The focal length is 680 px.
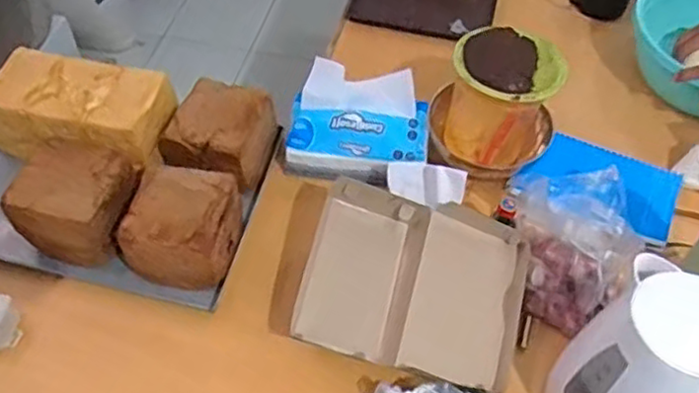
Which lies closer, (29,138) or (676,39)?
(29,138)

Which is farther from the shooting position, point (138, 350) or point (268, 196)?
point (268, 196)

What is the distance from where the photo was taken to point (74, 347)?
78.9 centimetres

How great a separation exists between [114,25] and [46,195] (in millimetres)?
1407

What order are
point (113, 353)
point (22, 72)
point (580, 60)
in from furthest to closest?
point (580, 60)
point (22, 72)
point (113, 353)

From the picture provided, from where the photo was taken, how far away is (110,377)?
77.3cm

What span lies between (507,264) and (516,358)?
113 millimetres

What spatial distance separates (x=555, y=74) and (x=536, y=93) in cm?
4.8

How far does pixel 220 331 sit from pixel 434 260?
0.889ft

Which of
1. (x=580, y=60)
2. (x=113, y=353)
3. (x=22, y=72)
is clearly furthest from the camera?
(x=580, y=60)

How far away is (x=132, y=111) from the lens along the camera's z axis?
2.947 feet

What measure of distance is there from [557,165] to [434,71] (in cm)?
28.1

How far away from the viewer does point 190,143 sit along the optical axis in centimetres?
86.4

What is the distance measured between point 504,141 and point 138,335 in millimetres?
520

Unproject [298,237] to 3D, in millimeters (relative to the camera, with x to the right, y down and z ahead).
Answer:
(-66, 53, 884)

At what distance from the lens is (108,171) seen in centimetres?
81.5

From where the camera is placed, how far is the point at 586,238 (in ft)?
2.632

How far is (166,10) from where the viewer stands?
221.5 cm

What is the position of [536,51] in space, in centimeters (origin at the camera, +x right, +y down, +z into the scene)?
(23.5, -18.2, 85.1)

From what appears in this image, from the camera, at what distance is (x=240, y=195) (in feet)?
2.829

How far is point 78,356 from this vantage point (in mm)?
782

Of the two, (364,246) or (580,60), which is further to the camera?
(580,60)

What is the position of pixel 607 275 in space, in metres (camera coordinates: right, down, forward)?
(0.306, 0.094, 0.803)
